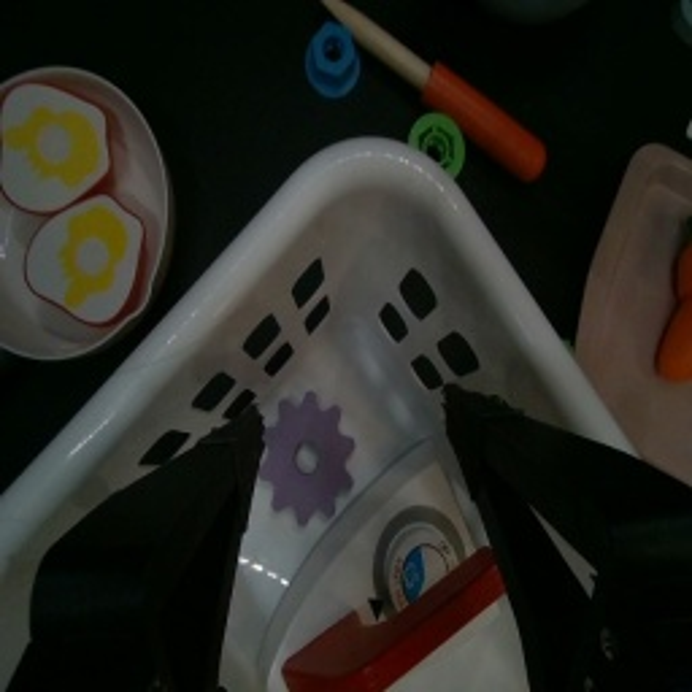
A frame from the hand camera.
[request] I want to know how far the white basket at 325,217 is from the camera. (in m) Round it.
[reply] Roughly 0.15 m from the viewpoint.
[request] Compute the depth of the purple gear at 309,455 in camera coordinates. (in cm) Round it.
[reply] It's roughly 23 cm from the lens.
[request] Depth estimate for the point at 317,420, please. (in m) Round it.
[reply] About 0.23 m from the camera.
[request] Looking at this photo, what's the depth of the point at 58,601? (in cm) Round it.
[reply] I'd estimate 7 cm.
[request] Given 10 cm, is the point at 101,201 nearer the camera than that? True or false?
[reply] False
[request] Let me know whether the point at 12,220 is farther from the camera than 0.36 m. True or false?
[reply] False
